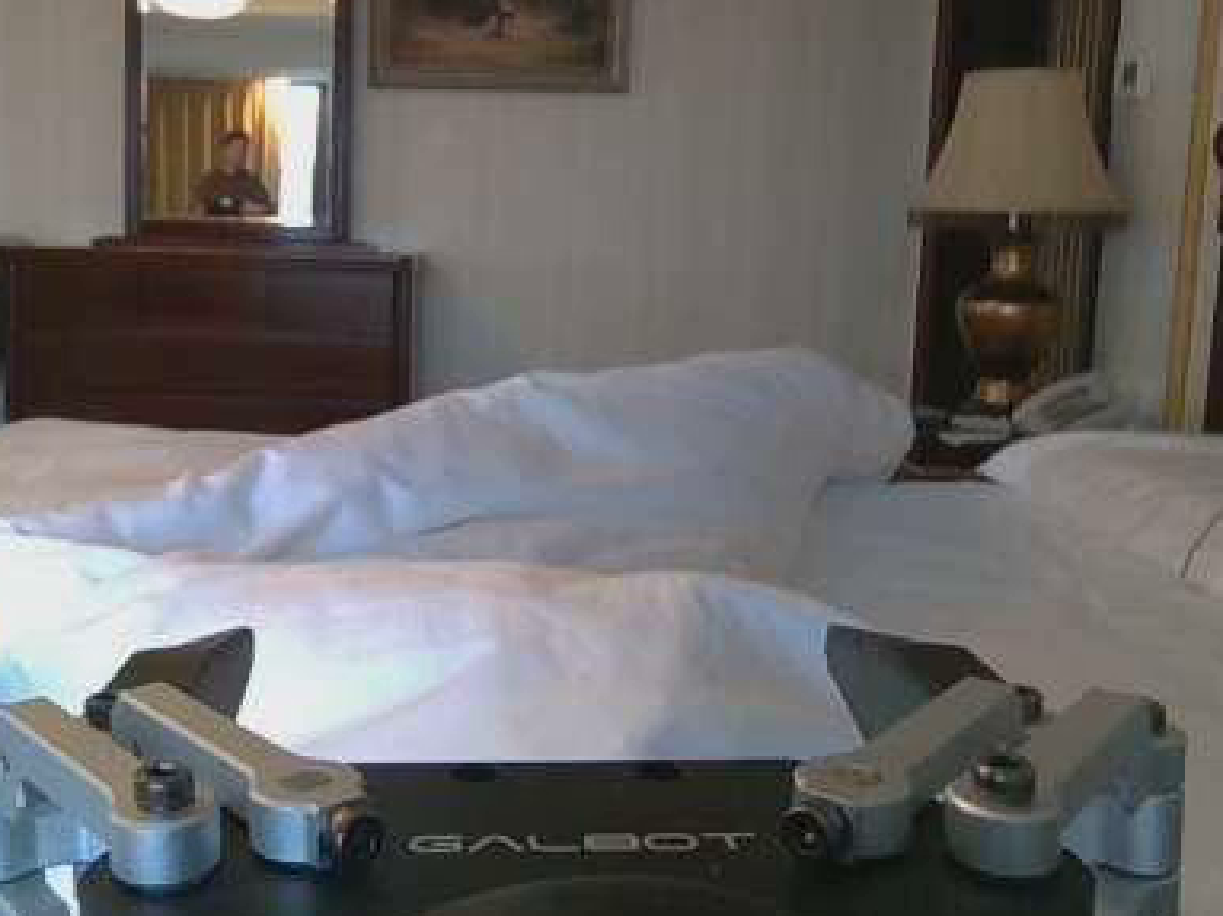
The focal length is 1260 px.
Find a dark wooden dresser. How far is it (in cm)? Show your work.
Pixel: (167, 333)
Opposite edges: (12, 331), (414, 341)
Span in pixels = √((414 − 12)² + (341 − 331)²) = 402 px
Real span ≈ 107.8 cm
Depth = focal length × real span / span in pixels = 1260 × 107.8 / 402 = 337.9 cm
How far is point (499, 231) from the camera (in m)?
3.727
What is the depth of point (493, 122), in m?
3.692
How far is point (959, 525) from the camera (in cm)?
169.6
